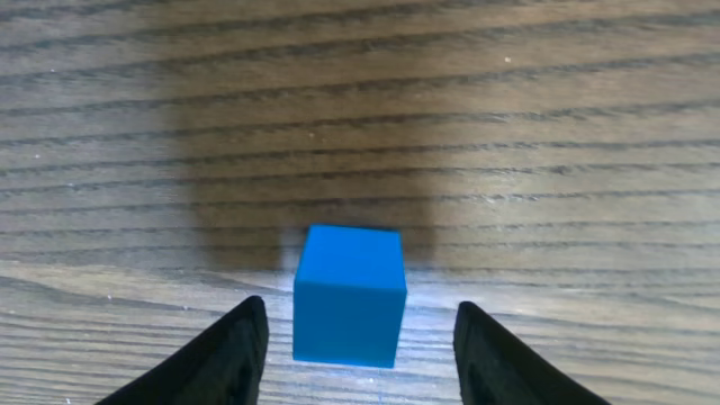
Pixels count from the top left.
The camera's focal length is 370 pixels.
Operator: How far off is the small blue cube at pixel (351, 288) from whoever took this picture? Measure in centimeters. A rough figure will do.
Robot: 8
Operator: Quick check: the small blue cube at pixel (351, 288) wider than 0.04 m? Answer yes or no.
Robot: no
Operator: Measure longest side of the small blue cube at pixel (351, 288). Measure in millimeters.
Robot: 35
